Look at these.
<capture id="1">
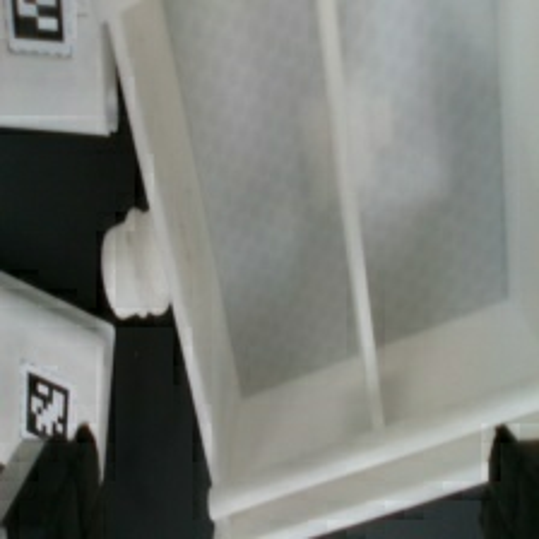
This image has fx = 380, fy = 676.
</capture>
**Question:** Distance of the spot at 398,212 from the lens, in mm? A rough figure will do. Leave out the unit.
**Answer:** 165

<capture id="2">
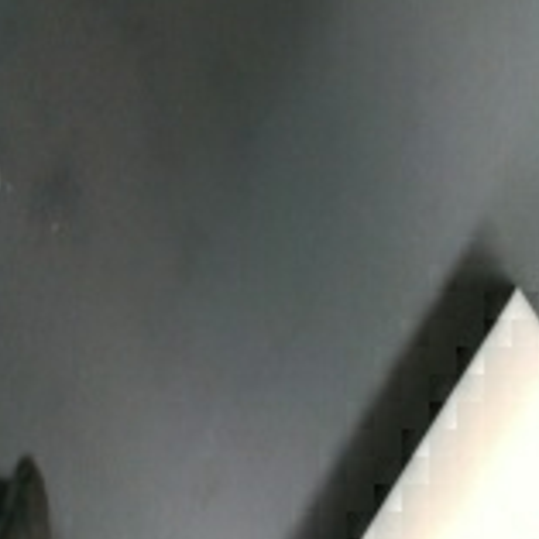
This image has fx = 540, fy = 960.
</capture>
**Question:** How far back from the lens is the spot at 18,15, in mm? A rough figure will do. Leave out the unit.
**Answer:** 139

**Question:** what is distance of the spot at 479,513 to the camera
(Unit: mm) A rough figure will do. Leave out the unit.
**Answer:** 151

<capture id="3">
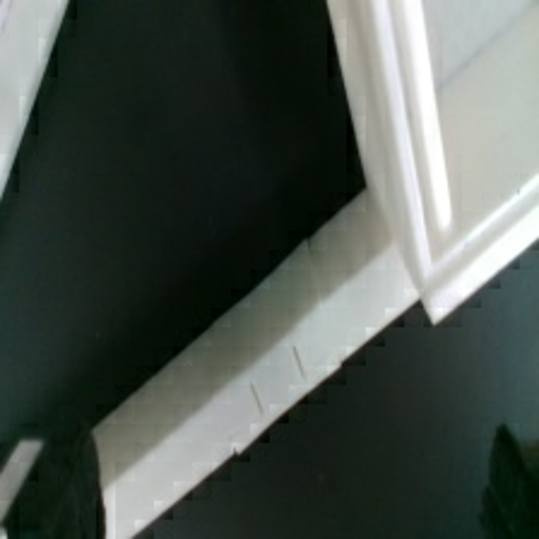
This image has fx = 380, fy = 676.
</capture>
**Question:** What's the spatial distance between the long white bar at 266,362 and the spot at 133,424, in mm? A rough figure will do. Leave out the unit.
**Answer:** 68

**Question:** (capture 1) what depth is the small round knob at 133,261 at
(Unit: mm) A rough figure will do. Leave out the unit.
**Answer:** 143

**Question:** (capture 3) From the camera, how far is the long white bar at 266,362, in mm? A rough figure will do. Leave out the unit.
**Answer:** 162

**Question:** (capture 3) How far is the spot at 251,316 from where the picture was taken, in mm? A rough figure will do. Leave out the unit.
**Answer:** 173

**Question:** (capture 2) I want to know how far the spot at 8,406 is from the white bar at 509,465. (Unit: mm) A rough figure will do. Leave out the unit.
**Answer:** 143

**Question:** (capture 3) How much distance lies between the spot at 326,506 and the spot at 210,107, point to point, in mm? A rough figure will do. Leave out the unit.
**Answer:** 152

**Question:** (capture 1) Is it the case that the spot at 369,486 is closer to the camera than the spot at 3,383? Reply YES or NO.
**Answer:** YES

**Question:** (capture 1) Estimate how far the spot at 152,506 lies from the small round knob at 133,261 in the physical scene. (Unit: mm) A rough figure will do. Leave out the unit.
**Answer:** 99

